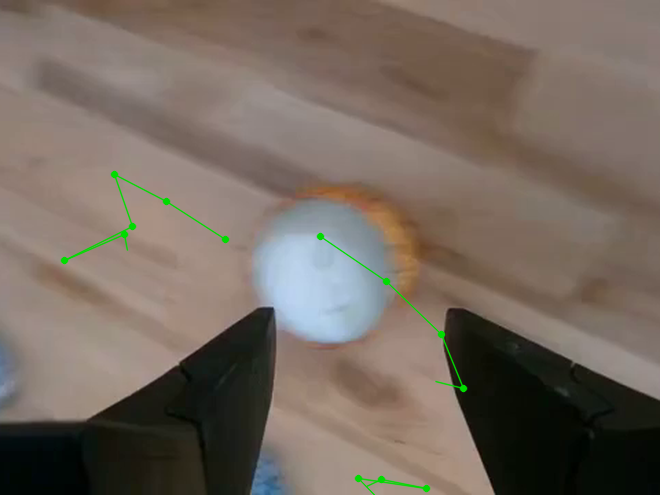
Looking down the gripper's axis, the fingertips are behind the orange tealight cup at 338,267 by 5.4 centimetres.
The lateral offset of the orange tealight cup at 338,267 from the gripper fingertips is 0.6 centimetres left.
